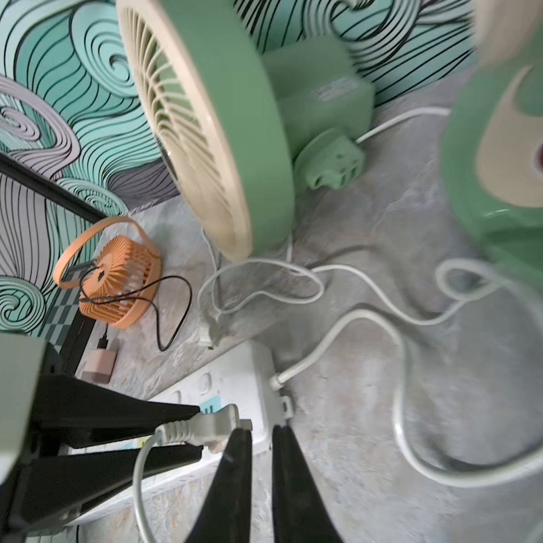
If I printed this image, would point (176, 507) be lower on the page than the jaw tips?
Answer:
Yes.
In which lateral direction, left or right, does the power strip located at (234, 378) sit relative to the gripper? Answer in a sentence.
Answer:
For alignment with the power strip located at (234, 378), the direction of travel is left.
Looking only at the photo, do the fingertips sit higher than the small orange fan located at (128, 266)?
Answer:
No.
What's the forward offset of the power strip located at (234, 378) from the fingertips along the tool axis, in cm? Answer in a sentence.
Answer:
The forward distance from the fingertips along the gripper's axis to the power strip located at (234, 378) is 12.9 cm.
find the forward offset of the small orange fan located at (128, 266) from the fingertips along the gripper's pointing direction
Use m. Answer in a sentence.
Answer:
In the pointing direction, the distance still to close between the jaws and the small orange fan located at (128, 266) is 0.342 m.
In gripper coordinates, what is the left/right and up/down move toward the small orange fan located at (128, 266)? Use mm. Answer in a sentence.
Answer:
The in-plane displacement from the gripper axis to the small orange fan located at (128, 266) amounts to 191 mm left and 113 mm down.
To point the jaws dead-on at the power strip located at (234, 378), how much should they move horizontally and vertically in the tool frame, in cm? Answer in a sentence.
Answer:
The in-plane displacement from the gripper axis to the power strip located at (234, 378) amounts to 1.9 cm left and 10.5 cm down.
